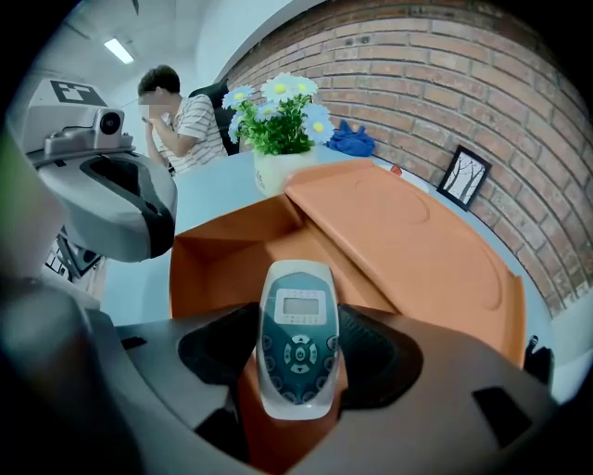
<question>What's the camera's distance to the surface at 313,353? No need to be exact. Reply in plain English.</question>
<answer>I'd say 72 millimetres.</answer>
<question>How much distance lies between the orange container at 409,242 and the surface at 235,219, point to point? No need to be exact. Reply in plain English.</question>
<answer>Close to 148 millimetres.</answer>
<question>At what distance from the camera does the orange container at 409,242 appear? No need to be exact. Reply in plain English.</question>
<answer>Estimated at 86 millimetres.</answer>
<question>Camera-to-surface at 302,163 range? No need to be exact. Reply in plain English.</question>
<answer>The surface at 302,163 sits about 189 millimetres away.</answer>
